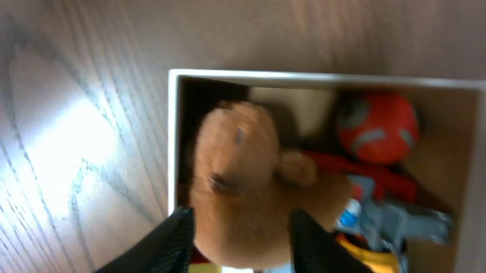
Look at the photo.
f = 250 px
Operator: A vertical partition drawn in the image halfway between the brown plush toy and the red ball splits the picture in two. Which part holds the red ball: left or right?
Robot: Right.
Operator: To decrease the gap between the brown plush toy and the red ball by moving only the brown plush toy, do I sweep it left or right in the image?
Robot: Right.
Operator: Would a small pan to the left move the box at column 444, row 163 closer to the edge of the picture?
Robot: Yes.
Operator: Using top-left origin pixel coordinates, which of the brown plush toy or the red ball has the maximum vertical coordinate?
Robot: The brown plush toy.
